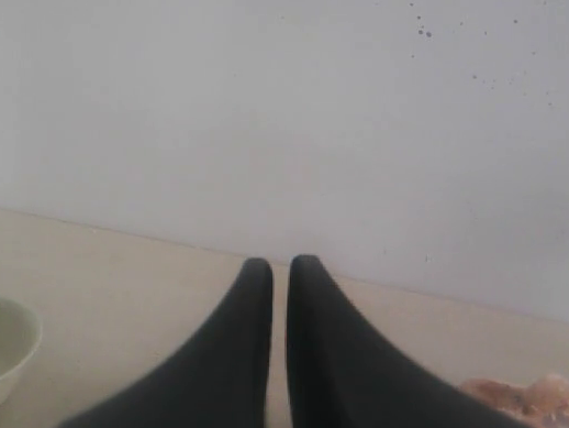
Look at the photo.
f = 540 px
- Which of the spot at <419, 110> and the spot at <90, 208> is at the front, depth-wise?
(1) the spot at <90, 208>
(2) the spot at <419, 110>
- (2) the spot at <419, 110>
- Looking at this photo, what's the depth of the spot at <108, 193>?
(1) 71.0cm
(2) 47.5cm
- (1) 71.0cm
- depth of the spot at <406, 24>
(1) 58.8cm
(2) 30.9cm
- (1) 58.8cm
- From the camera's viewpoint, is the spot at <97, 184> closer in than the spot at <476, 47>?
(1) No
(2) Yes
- (1) No
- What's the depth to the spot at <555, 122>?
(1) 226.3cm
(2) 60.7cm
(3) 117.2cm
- (2) 60.7cm
